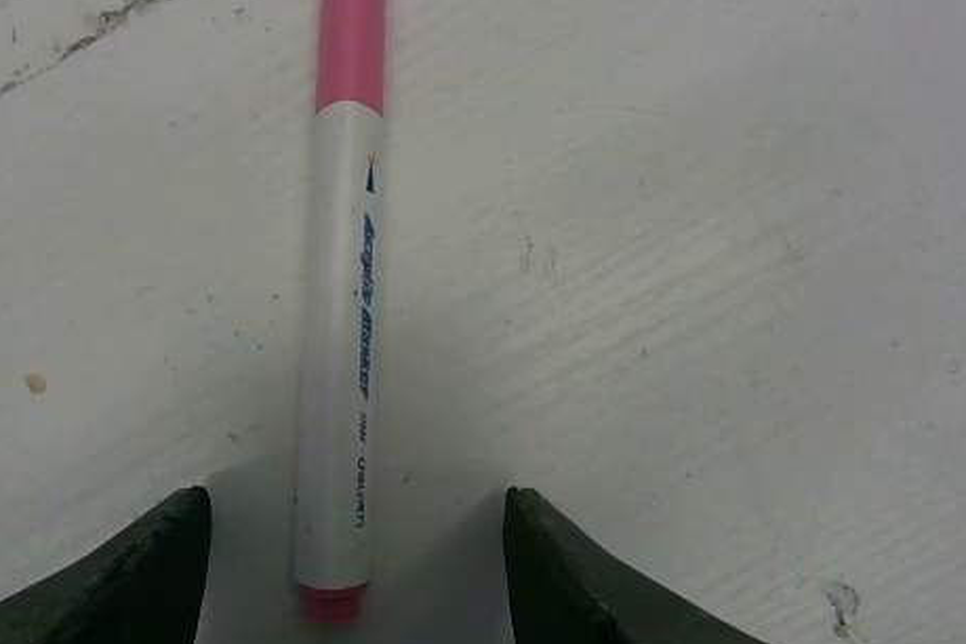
What side-to-side motion aligns the claw with the pink pen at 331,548 (meters)?

0.006 m to the left

Tell the distance of the fingers tips to the pink cap at 350,74. I need it in meters.

About 0.077 m

